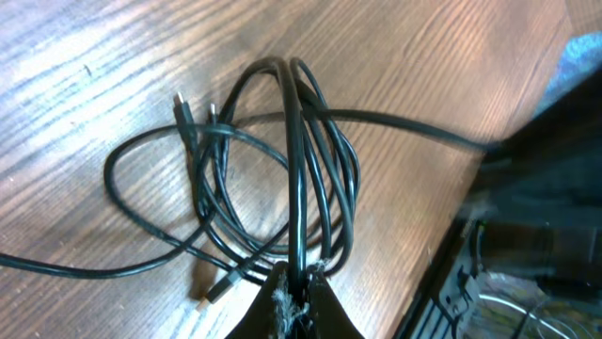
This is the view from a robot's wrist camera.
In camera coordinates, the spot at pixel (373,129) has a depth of 301mm.
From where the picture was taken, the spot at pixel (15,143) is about 157mm away.
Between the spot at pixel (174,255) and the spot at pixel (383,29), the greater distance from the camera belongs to the spot at pixel (383,29).
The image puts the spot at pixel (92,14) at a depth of 176mm.
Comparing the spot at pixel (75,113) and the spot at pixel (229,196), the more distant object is the spot at pixel (229,196).
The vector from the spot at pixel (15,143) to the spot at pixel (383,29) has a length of 305mm.
